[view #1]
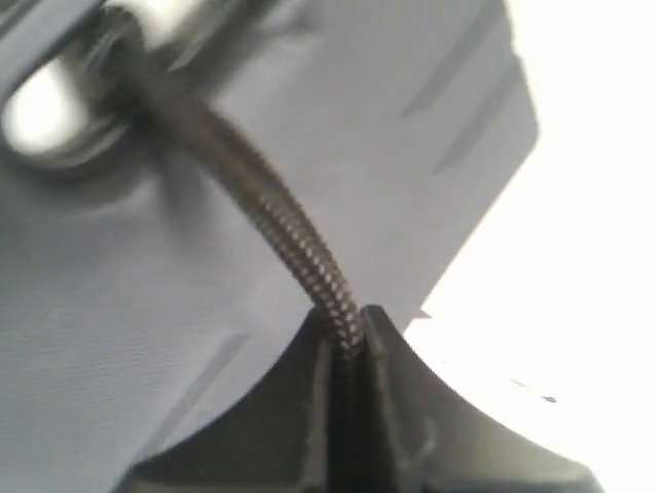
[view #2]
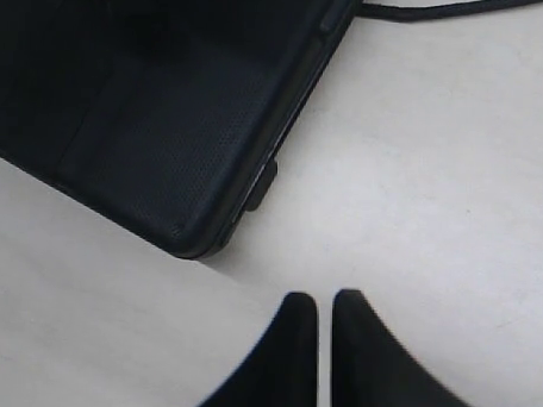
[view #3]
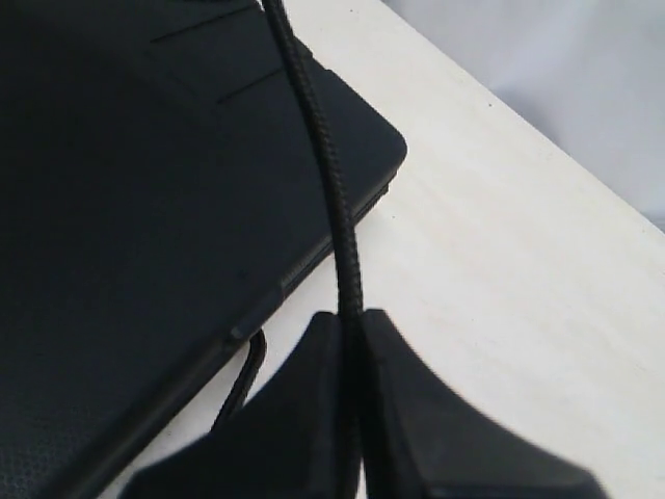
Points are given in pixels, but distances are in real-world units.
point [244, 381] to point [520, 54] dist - 35.9 centimeters
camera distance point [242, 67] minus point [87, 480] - 10.2 centimeters
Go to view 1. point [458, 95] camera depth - 25.2 centimeters
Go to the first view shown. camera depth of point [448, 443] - 6.2 centimeters
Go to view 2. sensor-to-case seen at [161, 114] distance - 26.5 centimeters
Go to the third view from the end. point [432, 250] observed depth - 27.2 centimeters
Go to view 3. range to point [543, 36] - 41.7 centimeters
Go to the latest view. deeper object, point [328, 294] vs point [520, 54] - point [520, 54]
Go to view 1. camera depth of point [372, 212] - 23.4 centimeters
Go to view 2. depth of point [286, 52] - 25.9 centimeters
